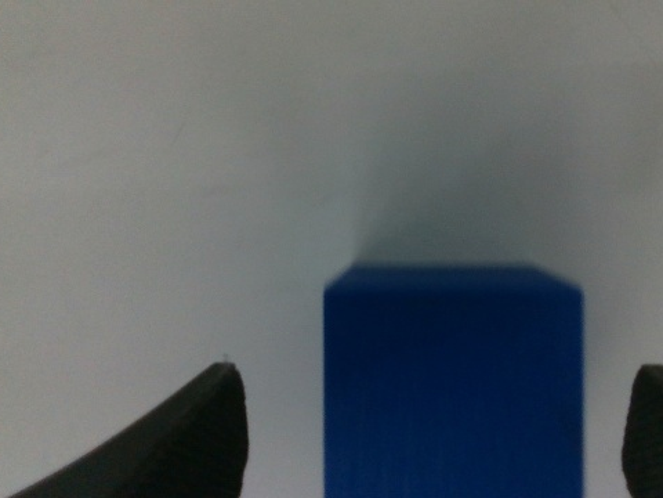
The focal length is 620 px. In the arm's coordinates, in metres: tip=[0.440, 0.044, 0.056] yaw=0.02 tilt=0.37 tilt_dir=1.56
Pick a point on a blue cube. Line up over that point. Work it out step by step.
Blue cube: pixel (452, 381)
Going straight down, the gripper lands at: (429, 420)
Gap right in the picture ≈ 0.003 m
Gap up in the picture ≈ 0.009 m
Picture right, in the arm's axes = (cos(yaw), sin(yaw)) = (cos(0.02), sin(0.02)) = (1.000, 0.020)
Picture up, in the arm's axes = (-sin(yaw), cos(yaw)) = (-0.020, 1.000)
Move = gap right × picture right + gap up × picture up = 0.003 × (1.000, 0.020) + 0.009 × (-0.020, 1.000) = (0.003, 0.009) m
Target = tip + move = (0.440, 0.044) + (0.003, 0.009) = (0.443, 0.053) m
Length of the move = √(0.003² + 0.009²) = 0.009 m
Lined up before moving (within 0.02 m)? 0.009 < 0.02, so yes
